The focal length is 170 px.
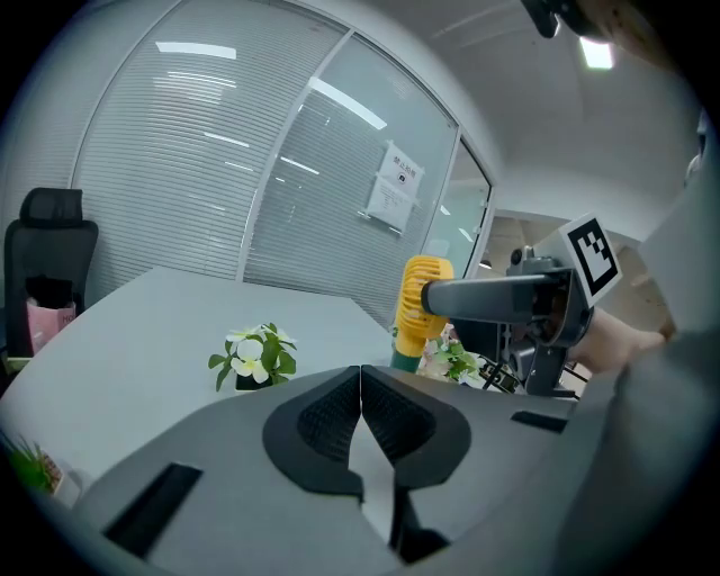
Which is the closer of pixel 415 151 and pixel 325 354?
pixel 325 354

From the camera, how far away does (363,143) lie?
2.504 feet

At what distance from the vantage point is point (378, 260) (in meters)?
1.07

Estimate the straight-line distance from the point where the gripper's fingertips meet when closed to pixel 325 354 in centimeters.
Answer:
36.8

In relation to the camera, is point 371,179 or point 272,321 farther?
point 371,179

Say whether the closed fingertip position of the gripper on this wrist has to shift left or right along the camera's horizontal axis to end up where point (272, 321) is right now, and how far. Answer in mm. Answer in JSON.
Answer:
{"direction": "left", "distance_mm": 280}

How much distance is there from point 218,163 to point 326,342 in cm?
83.8

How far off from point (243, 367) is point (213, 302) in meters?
0.44

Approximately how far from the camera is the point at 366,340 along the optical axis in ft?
1.93

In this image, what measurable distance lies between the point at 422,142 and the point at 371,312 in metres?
1.25

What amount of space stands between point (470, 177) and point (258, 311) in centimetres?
208.6

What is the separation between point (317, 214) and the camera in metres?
0.79

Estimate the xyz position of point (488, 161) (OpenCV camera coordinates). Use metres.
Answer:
(1.443, -1.386, 1.347)

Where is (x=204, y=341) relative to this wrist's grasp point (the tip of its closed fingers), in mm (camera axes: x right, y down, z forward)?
(-363, 74, 191)

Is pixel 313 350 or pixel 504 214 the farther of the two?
pixel 504 214

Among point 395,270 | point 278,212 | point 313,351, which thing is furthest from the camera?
point 395,270

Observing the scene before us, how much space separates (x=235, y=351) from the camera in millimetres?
192

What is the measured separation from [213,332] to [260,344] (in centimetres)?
27.6

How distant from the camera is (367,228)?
37.50 inches

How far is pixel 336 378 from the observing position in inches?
3.54

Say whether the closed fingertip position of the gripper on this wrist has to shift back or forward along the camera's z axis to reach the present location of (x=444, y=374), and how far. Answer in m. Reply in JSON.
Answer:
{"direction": "forward", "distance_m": 0.222}

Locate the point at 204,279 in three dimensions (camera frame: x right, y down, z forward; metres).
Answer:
(-0.645, -0.028, 0.566)

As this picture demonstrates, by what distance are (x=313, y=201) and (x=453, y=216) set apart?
1.28m

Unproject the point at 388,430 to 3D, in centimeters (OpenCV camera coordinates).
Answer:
(1.6, 7.5, 7.2)

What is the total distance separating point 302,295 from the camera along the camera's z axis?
2.619 feet

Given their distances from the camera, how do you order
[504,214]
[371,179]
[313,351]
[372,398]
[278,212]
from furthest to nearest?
[504,214] > [371,179] > [278,212] > [313,351] > [372,398]

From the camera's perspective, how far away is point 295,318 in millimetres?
566
